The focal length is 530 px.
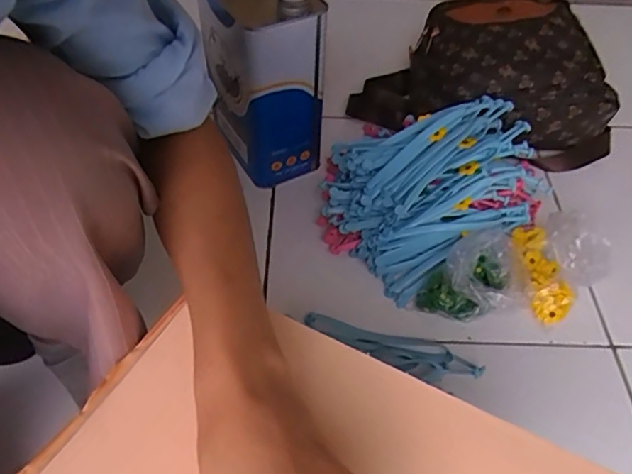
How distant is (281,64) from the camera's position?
600mm

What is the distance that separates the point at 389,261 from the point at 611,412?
283 millimetres

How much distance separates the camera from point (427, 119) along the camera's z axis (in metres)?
0.653

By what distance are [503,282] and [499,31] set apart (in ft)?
1.154

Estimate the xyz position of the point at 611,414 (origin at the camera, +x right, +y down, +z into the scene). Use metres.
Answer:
(0.311, 0.186, 0.556)

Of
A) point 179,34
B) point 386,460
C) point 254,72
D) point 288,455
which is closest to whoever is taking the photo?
point 288,455

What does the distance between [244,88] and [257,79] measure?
2.1cm

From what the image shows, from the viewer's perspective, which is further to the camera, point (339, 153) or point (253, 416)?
point (339, 153)

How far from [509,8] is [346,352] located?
649mm

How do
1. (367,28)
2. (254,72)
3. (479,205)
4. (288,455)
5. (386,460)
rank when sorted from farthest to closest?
(367,28) > (479,205) > (254,72) > (386,460) > (288,455)

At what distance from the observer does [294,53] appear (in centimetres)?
59.7

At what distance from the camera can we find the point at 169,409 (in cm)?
27.8

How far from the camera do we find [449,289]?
592 millimetres

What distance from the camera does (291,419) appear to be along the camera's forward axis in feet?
0.785

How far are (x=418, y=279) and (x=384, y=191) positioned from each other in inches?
4.47

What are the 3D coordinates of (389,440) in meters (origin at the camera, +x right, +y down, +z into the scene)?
(0.039, 0.108, 0.281)

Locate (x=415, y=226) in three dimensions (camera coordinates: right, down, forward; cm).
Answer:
(12.0, -1.3, 64.0)

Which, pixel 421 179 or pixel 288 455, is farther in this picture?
pixel 421 179

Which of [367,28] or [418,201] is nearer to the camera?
[418,201]

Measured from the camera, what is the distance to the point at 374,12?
1.036m

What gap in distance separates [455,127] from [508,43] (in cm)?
16.8

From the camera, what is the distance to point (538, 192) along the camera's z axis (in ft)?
2.259

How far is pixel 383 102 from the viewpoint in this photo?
2.603 feet
